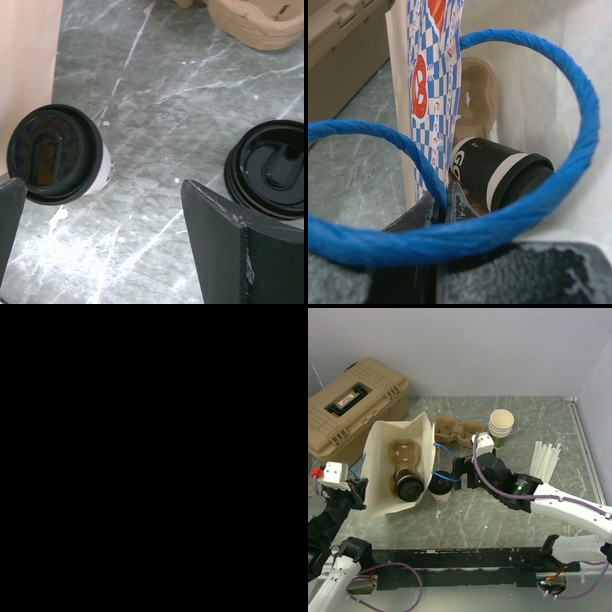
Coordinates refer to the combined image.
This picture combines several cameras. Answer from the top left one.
- 3D dist the lidded cup at pixel column 56, row 154 to the cardboard carrier at pixel column 264, row 21: 22.4 centimetres.
- width of the lidded cup at pixel column 56, row 154: 8.5 centimetres.
